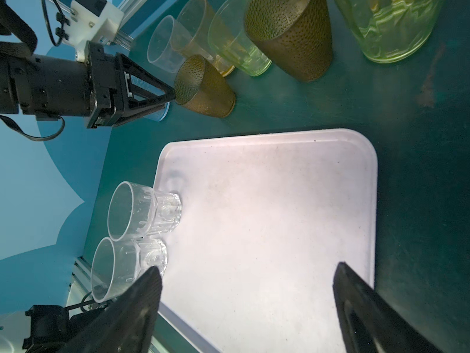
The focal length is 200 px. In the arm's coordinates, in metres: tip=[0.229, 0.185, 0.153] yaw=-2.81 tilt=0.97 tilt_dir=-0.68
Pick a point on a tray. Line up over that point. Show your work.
Tray: pixel (277, 194)
Going straight down, the gripper lands at: (324, 250)
Gap right in the picture ≈ -0.049 m
Gap up in the picture ≈ 0.058 m
Picture right, in the arm's axes = (cos(yaw), sin(yaw)) = (cos(-2.81), sin(-2.81)) = (-0.946, -0.326)
Picture up, in the arm's axes = (-sin(yaw), cos(yaw)) = (0.326, -0.946)
Move = gap right * picture right + gap up * picture up = -0.049 * (-0.946, -0.326) + 0.058 * (0.326, -0.946) = (0.065, -0.039) m
Target = tip + move = (0.229, 0.185) + (0.065, -0.039) = (0.294, 0.146) m
Distance to move = sqrt(0.065^2 + (-0.039)^2) = 0.076 m
Lined up before moving (within 0.02 m)? 0.076 >= 0.02, so no
